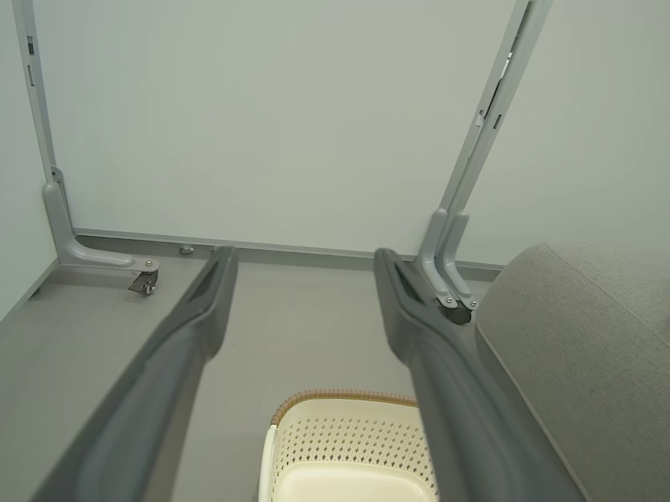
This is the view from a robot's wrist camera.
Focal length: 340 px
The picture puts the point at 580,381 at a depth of 20.3 inches.
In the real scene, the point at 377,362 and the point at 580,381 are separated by 13.9 inches, point to point.
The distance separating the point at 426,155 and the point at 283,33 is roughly 17.2 inches.
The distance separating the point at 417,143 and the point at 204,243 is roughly 23.3 inches.
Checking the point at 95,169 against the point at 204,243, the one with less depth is the point at 95,169.
